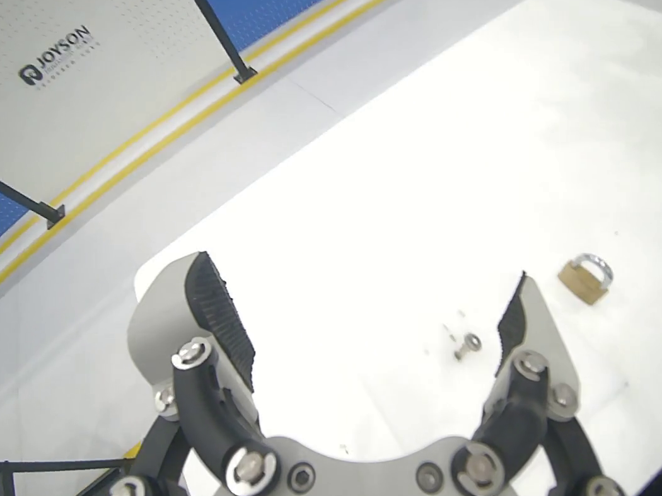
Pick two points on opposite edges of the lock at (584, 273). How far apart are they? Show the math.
Real size ~ 4.3 cm
Opposite edges: (571, 259), (604, 293)
Size in pixels = sqrt((604 - 571)**2 + (293 - 259)**2) = 47 px
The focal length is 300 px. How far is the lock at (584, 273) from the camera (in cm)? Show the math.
Distance = focal length * real size / size in pixels = 300 * 4.3 / 47 = 27.4 cm
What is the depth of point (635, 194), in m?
0.347
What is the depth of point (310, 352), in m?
0.353
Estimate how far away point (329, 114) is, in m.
1.503
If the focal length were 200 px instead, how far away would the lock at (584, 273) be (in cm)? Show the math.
Distance = focal length * real size / size in pixels = 200 * 4.3 / 47 = 18.3 cm
